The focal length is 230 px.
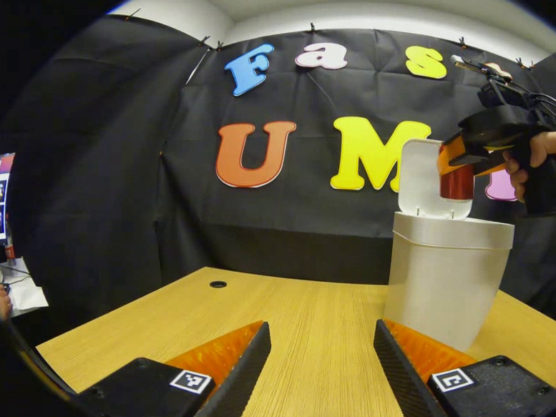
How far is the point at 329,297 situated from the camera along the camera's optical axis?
1.743 ft

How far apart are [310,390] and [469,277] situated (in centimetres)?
28.9

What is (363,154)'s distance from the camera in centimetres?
70.0

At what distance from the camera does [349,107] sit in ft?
2.39

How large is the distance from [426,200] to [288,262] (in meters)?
0.47

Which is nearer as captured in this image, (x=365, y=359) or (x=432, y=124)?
(x=365, y=359)

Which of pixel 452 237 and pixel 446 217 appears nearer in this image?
pixel 452 237

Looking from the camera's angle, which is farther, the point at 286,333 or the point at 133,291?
the point at 133,291

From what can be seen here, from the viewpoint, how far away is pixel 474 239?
0.22 metres

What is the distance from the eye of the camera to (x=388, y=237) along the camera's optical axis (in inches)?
24.25

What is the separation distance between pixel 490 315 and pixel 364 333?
355 mm

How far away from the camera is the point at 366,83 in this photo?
0.72 meters

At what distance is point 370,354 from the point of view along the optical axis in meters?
0.28

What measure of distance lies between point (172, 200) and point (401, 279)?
0.83 meters

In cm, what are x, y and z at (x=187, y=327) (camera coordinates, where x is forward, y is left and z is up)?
(36.0, 18.9, -24.5)

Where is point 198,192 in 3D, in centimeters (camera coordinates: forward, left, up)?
(81.6, 29.7, 7.4)

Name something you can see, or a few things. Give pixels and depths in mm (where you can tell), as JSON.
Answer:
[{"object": "wooden table", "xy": [298, 341], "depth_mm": 336}, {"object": "red pop can", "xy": [457, 182]}, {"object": "white garbage bin", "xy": [448, 277], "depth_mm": 236}]

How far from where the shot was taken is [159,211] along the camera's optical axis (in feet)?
2.70
